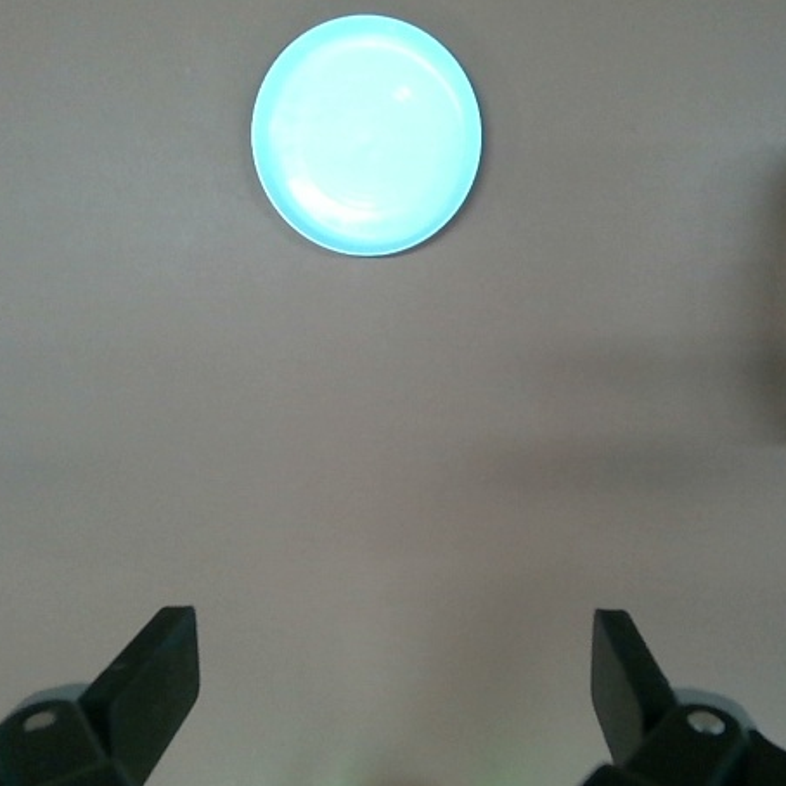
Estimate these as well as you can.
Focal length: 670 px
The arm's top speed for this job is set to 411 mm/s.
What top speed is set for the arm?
The arm's top speed is set to 411 mm/s.
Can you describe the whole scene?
A round, light blue plate rests on a plain greyish surface near the top of the view. Two dark gripper fingers reach in from the bottom corners, and there are soft shadows on the right side.
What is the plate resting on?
A plain greyish surface.
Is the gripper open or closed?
The gripper is open, with a wide gap between its two fingers.
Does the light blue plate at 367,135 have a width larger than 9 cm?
Yes.
